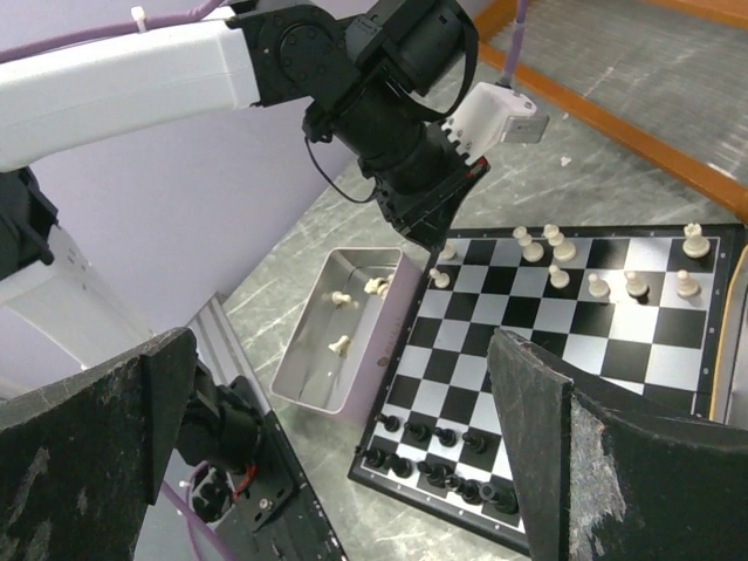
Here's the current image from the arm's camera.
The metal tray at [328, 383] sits 58.1 cm from the camera.
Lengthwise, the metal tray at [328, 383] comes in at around 19.9 cm.
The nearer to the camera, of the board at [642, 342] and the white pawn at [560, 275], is the board.
